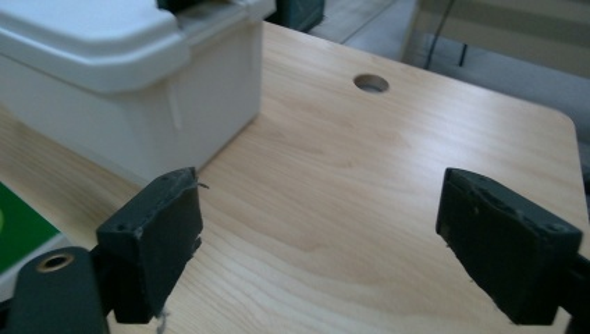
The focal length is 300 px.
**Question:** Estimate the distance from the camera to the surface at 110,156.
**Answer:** The surface at 110,156 sits about 24.6 centimeters away.

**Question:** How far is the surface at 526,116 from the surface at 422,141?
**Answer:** Around 16.7 centimeters.

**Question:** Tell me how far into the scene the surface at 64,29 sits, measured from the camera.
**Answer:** Depth: 15.5 centimeters.

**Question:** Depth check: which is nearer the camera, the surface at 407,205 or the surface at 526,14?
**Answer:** That would be the surface at 407,205.

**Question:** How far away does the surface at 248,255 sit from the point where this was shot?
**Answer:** It's 23.1 centimeters away.

